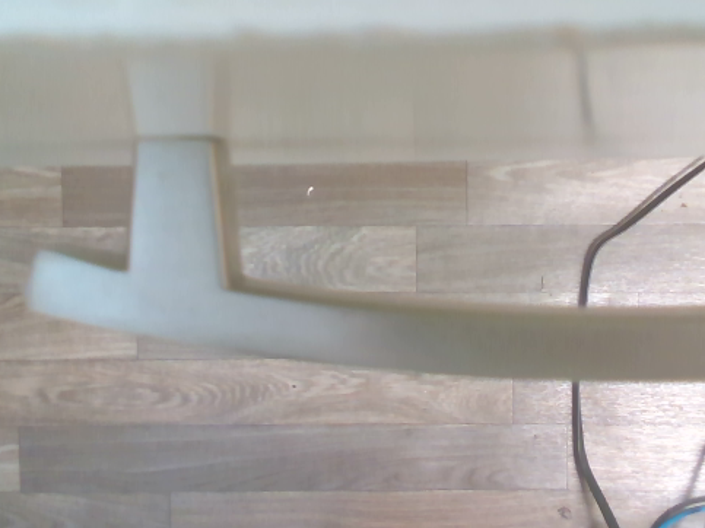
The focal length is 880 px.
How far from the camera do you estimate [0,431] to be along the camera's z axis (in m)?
0.89

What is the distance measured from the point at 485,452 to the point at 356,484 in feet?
0.42

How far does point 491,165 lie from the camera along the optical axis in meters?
0.85

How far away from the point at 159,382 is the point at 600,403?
0.43 meters

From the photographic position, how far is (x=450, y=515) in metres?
0.88

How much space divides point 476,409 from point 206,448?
10.51 inches

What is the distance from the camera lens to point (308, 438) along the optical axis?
0.88m

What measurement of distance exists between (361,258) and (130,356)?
0.24m

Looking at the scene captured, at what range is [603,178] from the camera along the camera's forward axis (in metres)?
0.85

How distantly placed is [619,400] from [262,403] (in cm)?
34.8

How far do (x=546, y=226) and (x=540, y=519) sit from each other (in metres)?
0.29

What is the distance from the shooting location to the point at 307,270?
86.3 cm

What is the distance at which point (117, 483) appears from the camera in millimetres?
885

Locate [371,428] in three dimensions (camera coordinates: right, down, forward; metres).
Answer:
(0.019, 0.161, 0.872)

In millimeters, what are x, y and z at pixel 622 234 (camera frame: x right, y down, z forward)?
(260, -29, 849)

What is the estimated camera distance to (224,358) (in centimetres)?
87.3

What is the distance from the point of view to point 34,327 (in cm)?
87.6

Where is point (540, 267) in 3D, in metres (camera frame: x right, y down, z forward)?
(0.182, 0.004, 0.855)
